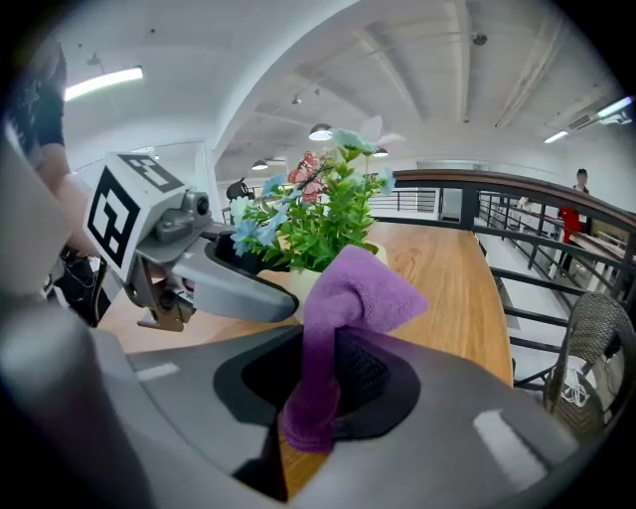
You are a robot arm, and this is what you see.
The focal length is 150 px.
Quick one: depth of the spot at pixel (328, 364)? It's 0.089 metres away.
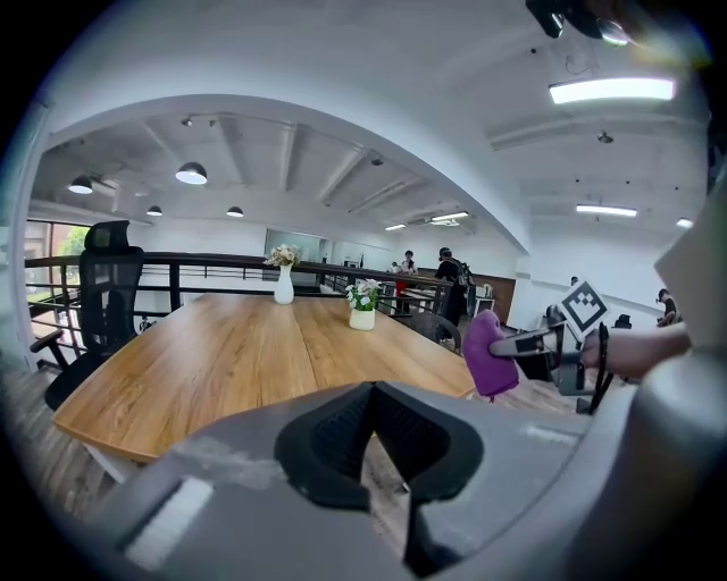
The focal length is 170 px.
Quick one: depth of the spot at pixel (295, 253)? It's 0.823 metres away.
